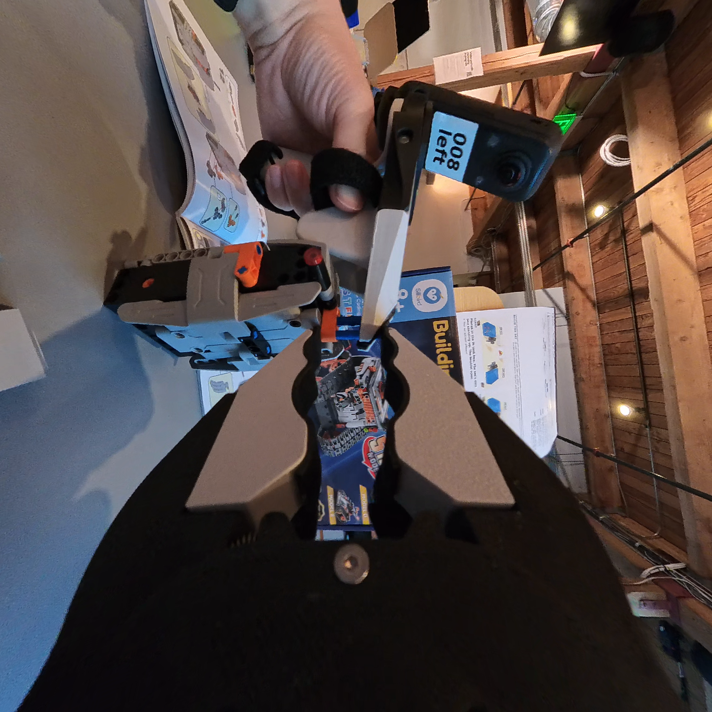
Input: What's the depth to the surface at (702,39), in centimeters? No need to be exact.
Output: about 235 centimeters
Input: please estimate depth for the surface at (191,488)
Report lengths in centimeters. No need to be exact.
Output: about 7 centimeters
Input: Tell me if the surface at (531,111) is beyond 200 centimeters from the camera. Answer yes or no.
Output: yes
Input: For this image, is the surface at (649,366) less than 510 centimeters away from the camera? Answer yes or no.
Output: yes
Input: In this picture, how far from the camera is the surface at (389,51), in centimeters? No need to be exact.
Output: about 189 centimeters
